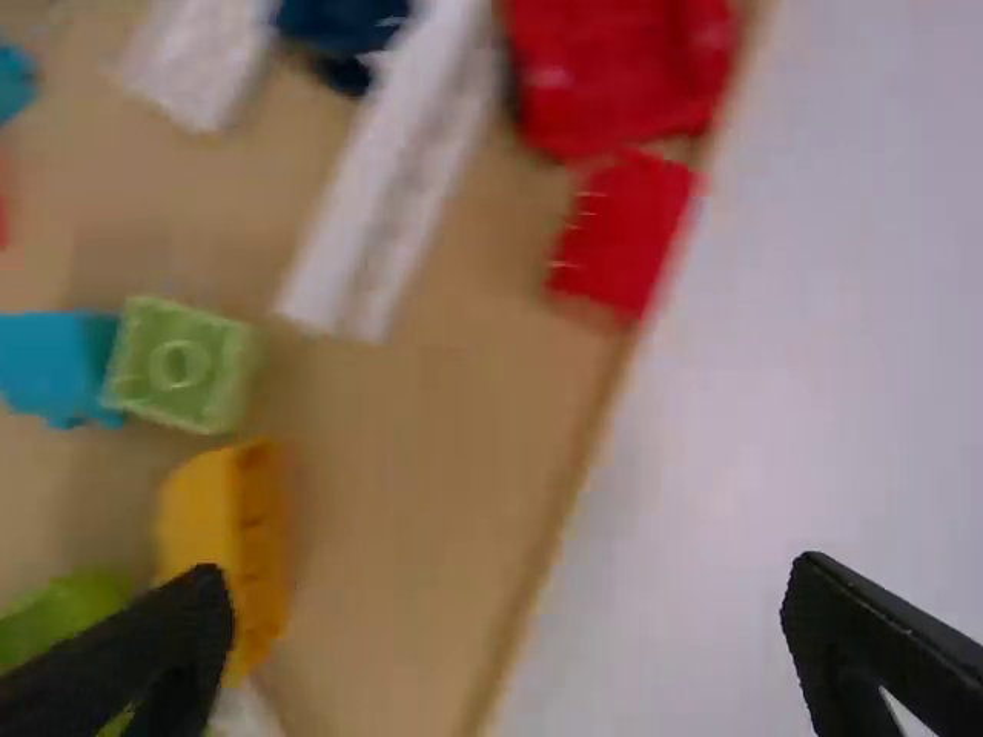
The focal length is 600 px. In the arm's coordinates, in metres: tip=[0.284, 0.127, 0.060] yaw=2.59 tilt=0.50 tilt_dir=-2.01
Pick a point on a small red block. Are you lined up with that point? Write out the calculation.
Small red block: at (622, 231)
Going straight down, the gripper lands at: (525, 495)
Error right in the image ≈ 0.022 m
Error up in the image ≈ 0.064 m
Image right, in the arm's axes = (cos(yaw), sin(yaw)) = (cos(2.59), sin(2.59)) = (-0.852, 0.524)
Image up, in the arm's axes = (-sin(yaw), cos(yaw)) = (-0.524, -0.852)
Move = error right × image right + error up × image up = 0.022 × (-0.852, 0.524) + 0.064 × (-0.524, -0.852) = (-0.052, -0.043) m
New position = tip + move = (0.284, 0.127) + (-0.052, -0.043) = (0.232, 0.084) m
Distance to move = √((-0.052)² + (-0.043)²) = 0.067 m
Lined up (within 0.02 m)? 0.067 ≥ 0.02, so no
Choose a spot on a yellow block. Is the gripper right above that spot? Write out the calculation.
Yellow block: at (223, 544)
Going straight down, the gripper lands at: (525, 495)
Error right in the image ≈ -0.080 m
Error up in the image ≈ -0.009 m
Image right, in the arm's axes = (cos(yaw), sin(yaw)) = (cos(2.59), sin(2.59)) = (-0.852, 0.524)
Image up, in the arm's axes = (-sin(yaw), cos(yaw)) = (-0.524, -0.852)
Move = error right × image right + error up × image up = -0.080 × (-0.852, 0.524) + (-0.009) × (-0.524, -0.852) = (0.073, -0.034) m
New position = tip + move = (0.284, 0.127) + (0.073, -0.034) = (0.357, 0.093) m
Distance to move = √(0.073² + (-0.034)²) = 0.081 m
Lined up (within 0.02 m)? 0.081 ≥ 0.02, so no
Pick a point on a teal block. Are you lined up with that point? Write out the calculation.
Teal block: at (54, 367)
Going straight down, the gripper lands at: (525, 495)
Error right in the image ≈ -0.131 m
Error up in the image ≈ 0.039 m
Image right, in the arm's axes = (cos(yaw), sin(yaw)) = (cos(2.59), sin(2.59)) = (-0.852, 0.524)
Image up, in the arm's axes = (-sin(yaw), cos(yaw)) = (-0.524, -0.852)
Move = error right × image right + error up × image up = -0.131 × (-0.852, 0.524) + 0.039 × (-0.524, -0.852) = (0.091, -0.102) m
New position = tip + move = (0.284, 0.127) + (0.091, -0.102) = (0.375, 0.025) m
Distance to move = √(0.091² + (-0.102)²) = 0.137 m
Lined up (within 0.02 m)? 0.137 ≥ 0.02, so no
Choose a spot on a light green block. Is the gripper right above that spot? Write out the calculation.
Light green block: at (182, 367)
Going straight down, the gripper lands at: (525, 495)
Error right in the image ≈ -0.097 m
Error up in the image ≈ 0.039 m
Image right, in the arm's axes = (cos(yaw), sin(yaw)) = (cos(2.59), sin(2.59)) = (-0.852, 0.524)
Image up, in the arm's axes = (-sin(yaw), cos(yaw)) = (-0.524, -0.852)
Move = error right × image right + error up × image up = -0.097 × (-0.852, 0.524) + 0.039 × (-0.524, -0.852) = (0.062, -0.084) m
New position = tip + move = (0.284, 0.127) + (0.062, -0.084) = (0.346, 0.043) m
Distance to move = √(0.062² + (-0.084)²) = 0.104 m
Lined up (within 0.02 m)? 0.104 ≥ 0.02, so no
